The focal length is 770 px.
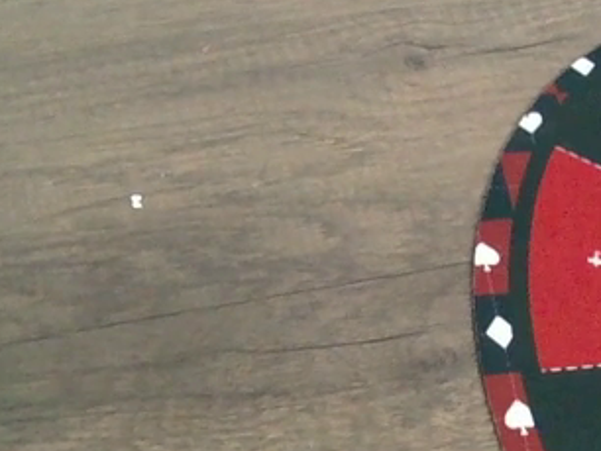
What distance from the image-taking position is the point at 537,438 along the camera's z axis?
32.1 centimetres

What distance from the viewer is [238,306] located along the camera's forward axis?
1.190 ft

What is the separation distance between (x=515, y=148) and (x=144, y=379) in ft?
0.741

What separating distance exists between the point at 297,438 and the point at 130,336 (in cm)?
9.0

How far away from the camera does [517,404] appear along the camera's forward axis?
1.082 feet

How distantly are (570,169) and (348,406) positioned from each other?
180 mm

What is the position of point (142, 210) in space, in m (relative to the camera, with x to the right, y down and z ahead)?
(-0.077, -0.006, 0.394)

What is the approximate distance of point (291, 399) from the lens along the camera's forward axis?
336 mm

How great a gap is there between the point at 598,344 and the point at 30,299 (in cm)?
26.5

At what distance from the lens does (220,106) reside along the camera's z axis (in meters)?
0.432

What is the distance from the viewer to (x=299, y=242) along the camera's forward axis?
38.2 centimetres

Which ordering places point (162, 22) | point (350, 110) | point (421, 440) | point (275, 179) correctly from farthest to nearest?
1. point (162, 22)
2. point (350, 110)
3. point (275, 179)
4. point (421, 440)

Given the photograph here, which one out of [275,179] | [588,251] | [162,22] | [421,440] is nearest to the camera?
[421,440]

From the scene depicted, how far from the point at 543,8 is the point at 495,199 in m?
0.155

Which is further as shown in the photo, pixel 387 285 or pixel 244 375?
pixel 387 285

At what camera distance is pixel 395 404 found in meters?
0.334

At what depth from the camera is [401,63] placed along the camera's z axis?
1.479 ft

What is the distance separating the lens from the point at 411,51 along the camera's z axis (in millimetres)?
456

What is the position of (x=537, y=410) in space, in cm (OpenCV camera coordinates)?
(10.5, 8.2, 32.8)

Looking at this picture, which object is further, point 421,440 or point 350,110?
point 350,110

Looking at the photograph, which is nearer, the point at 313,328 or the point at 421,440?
the point at 421,440

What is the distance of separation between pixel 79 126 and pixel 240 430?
19.0 cm

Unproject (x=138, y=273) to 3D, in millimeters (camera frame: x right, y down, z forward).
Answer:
(-76, 24, 374)
